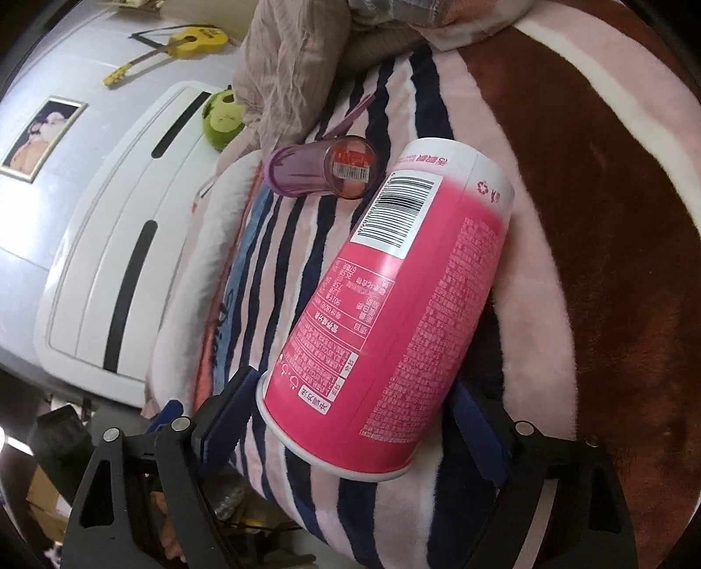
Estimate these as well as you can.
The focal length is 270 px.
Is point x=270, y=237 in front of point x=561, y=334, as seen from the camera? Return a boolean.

false

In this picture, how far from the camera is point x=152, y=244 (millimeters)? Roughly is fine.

729 mm

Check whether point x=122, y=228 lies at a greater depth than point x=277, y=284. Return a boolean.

true

